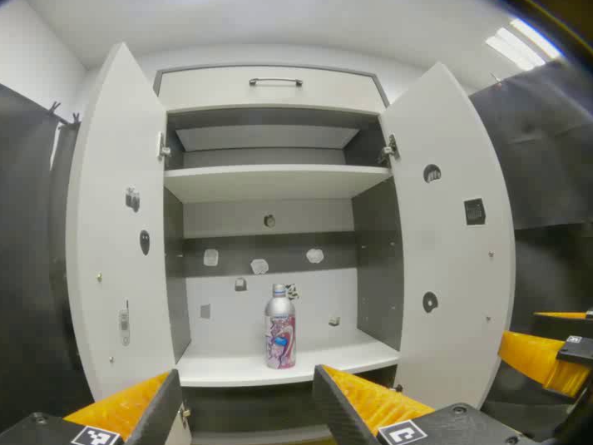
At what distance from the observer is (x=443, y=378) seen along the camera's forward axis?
313 mm

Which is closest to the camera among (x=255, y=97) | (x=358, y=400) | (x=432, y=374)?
(x=358, y=400)

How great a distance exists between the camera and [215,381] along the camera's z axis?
1.258 ft

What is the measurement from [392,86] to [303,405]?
1.913 metres

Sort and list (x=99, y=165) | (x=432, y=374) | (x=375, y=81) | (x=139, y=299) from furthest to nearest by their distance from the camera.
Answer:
(x=375, y=81)
(x=432, y=374)
(x=139, y=299)
(x=99, y=165)

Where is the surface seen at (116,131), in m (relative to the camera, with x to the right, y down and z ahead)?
(-0.193, -0.125, 0.234)

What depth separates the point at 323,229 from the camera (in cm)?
74.4

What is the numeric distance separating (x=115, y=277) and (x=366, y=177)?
51.4 centimetres

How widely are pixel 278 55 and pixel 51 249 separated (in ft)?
5.449

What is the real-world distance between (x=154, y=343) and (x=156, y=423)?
27.7 cm

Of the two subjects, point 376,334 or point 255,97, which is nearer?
point 255,97

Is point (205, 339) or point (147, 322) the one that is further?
point (205, 339)

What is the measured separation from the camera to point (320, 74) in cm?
52.2

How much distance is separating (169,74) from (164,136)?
198mm

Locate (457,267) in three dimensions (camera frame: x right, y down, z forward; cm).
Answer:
(24.6, 6.6, 34.6)

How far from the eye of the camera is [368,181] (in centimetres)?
60.0

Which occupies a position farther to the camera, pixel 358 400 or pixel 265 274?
pixel 265 274

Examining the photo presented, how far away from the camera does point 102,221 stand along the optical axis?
206 mm

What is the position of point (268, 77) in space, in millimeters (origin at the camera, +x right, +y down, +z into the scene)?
(-43, -350, 486)

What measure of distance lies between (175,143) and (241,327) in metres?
0.559

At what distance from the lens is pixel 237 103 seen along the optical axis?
0.464 meters

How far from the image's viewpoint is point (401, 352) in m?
0.456

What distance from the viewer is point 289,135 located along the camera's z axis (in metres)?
0.644
